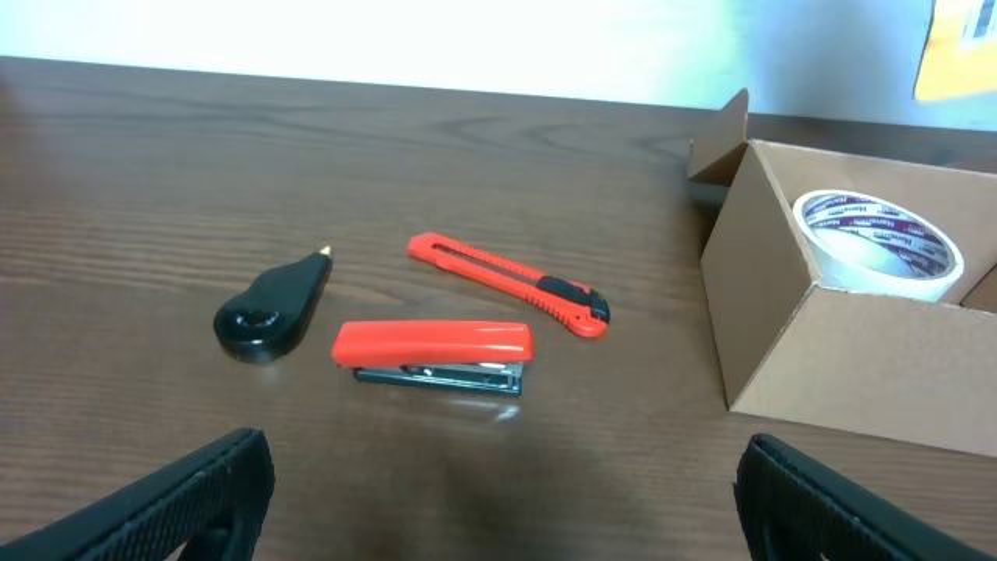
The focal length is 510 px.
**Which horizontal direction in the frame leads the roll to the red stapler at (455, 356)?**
left

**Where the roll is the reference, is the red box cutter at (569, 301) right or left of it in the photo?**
left

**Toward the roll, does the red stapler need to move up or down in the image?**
up

